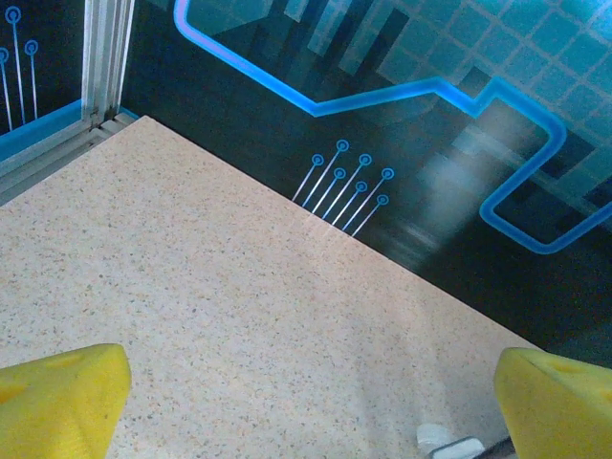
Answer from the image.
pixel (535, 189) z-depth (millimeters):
474
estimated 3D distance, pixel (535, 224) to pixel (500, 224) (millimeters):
44
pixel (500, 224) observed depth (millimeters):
515
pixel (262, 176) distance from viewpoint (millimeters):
572
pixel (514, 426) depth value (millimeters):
85
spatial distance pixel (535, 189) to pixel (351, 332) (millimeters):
298
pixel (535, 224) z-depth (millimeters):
501
